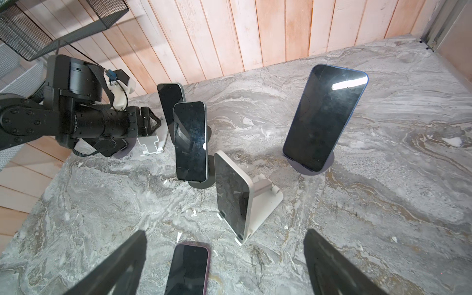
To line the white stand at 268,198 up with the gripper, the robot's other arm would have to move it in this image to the left.
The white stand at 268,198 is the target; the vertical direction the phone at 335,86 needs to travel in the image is down.
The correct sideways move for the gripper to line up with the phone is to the right.
